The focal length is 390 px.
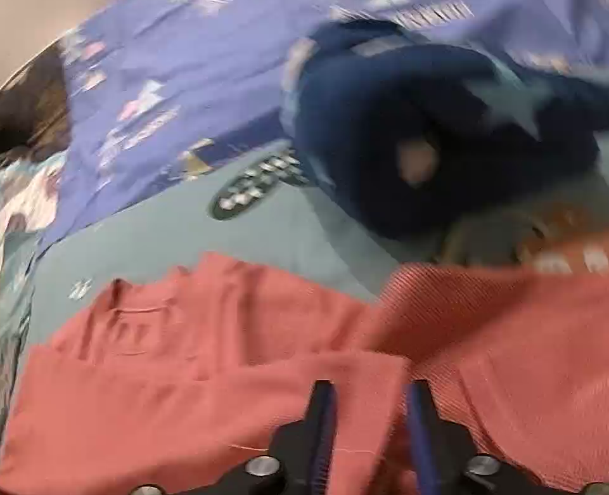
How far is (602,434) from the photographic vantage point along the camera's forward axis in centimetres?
9.9

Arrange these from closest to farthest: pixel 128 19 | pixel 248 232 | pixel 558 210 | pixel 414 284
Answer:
pixel 414 284
pixel 558 210
pixel 248 232
pixel 128 19

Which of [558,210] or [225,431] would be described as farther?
[558,210]

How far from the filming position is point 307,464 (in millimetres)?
79

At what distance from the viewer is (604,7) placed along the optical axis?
505 millimetres

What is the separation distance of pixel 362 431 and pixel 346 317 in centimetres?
8.5

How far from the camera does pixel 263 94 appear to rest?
64.5 centimetres

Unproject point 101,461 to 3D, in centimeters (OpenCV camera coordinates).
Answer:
(-14.0, 13.1, 20.3)

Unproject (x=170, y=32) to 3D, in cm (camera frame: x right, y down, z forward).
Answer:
(-38.2, -58.1, 90.1)

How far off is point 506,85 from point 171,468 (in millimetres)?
262

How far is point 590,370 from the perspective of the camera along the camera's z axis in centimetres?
13.3

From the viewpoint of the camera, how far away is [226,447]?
165 mm

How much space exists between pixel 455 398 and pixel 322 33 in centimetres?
35.5

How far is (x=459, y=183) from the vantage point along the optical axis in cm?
21.2

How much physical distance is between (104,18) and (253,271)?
1.201m

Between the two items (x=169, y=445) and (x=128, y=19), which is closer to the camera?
(x=169, y=445)

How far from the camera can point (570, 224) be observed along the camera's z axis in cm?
20.3
